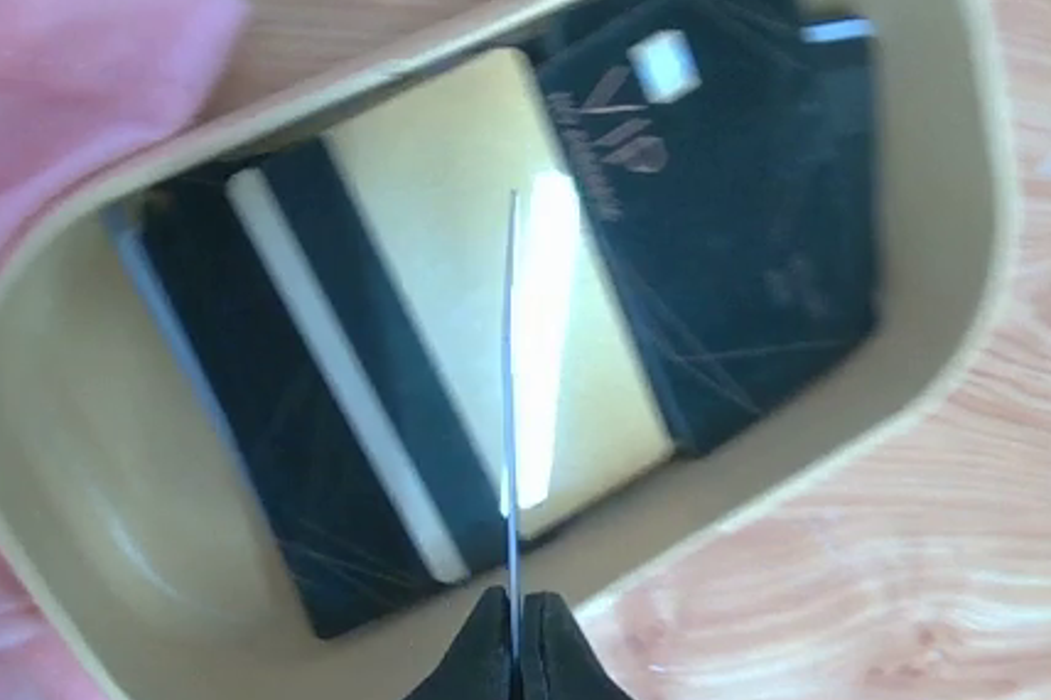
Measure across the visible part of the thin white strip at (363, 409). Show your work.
Actual span ≈ 8.4 cm
Edges: (239, 173), (454, 581)
Apparent span = √((454 - 239)² + (581 - 173)²) = 461 px
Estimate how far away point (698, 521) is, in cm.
20.2
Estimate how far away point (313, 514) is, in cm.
19.3
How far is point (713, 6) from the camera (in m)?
0.192
